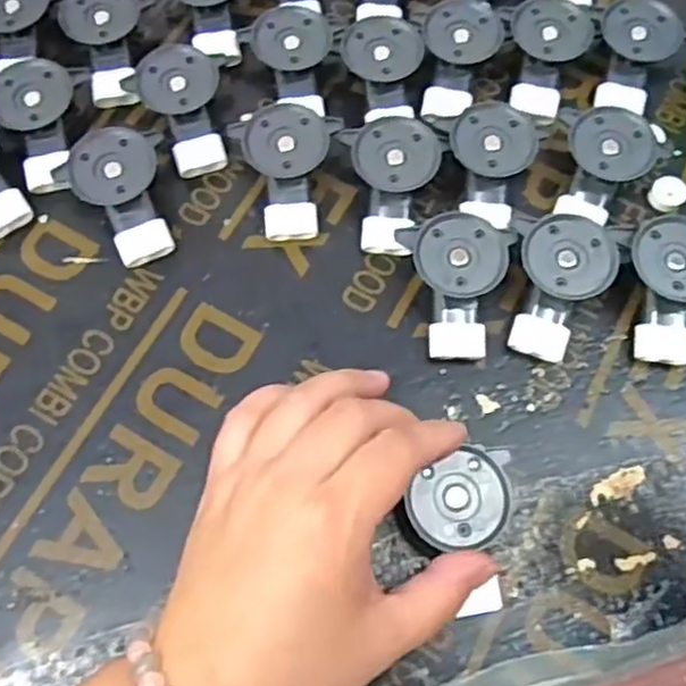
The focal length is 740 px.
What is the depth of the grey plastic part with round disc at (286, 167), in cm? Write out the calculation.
Opposite edges: (284, 102), (284, 241)
True size ≈ 7.2 cm
Size in pixels = 241 - 102 = 139 px
Depth = focal length × true size / size in pixels = 740 × 7.2 / 139 = 38.3 cm
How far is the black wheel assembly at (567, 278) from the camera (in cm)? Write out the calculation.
Opposite edges: (584, 217), (537, 359)
True size ≈ 7.2 cm
Size in pixels = √((584 - 537)² + (359 - 217)²) = 150 px
Depth = focal length × true size / size in pixels = 740 × 7.2 / 150 = 35.5 cm
